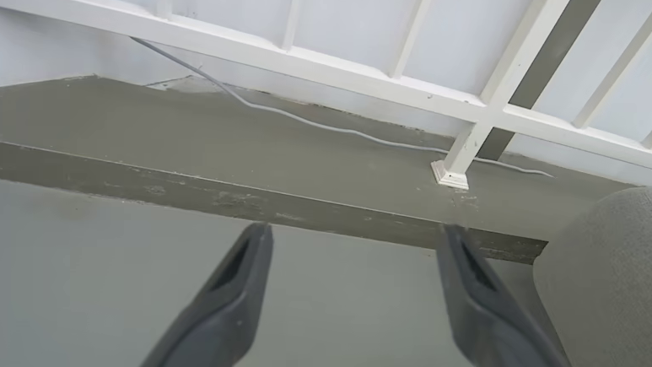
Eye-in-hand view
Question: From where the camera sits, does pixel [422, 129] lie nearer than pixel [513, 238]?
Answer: Nope.

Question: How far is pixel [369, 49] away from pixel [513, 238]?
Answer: 0.508 m.

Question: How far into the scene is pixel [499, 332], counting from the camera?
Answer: 0.070 m.

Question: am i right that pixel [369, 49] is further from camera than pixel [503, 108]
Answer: Yep.

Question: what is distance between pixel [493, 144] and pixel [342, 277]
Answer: 0.562 m.

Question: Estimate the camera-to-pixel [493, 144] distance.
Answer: 1.003 m.

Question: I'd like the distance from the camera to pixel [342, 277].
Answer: 0.680 m.

